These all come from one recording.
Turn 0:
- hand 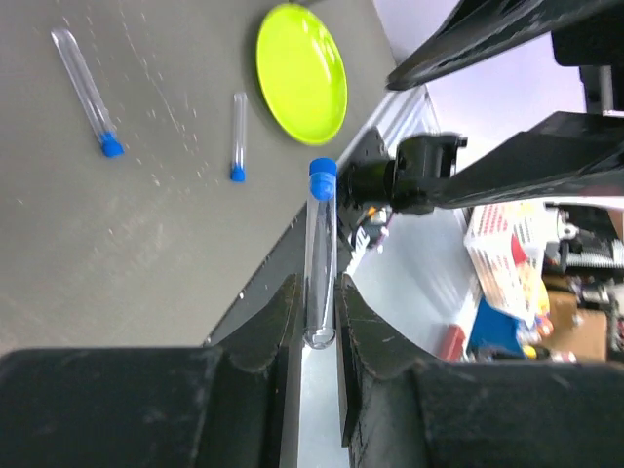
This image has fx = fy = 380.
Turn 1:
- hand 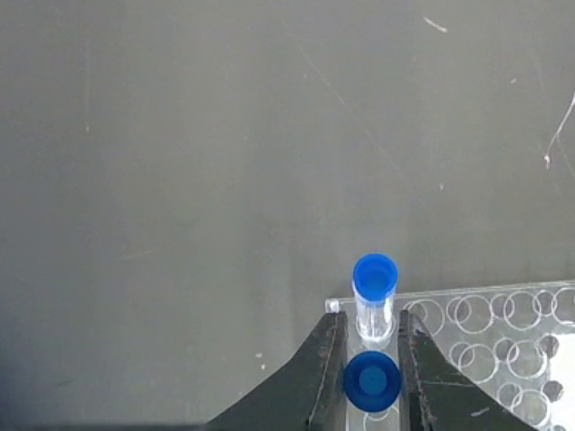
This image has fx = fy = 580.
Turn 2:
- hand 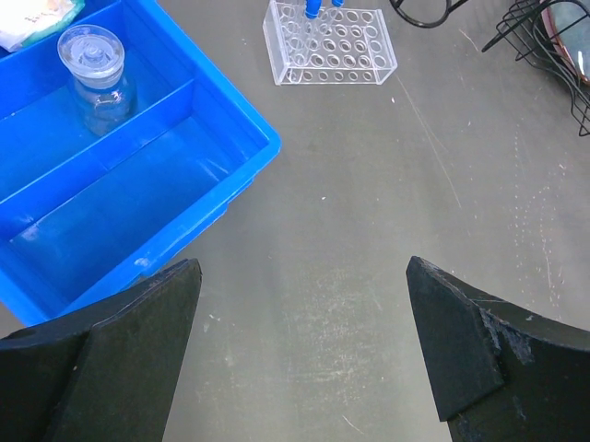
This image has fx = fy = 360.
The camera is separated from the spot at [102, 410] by 8.0 cm.
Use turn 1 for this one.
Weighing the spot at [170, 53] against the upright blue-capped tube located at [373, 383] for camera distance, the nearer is the upright blue-capped tube located at [373, 383].
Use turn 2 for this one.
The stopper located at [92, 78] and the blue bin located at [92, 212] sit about 10.9 cm from each other.
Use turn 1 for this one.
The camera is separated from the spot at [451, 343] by 21.9 cm.
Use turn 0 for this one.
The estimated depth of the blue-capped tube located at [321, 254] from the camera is 14.6 cm.
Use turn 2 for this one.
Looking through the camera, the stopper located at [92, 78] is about 23.2 cm away.
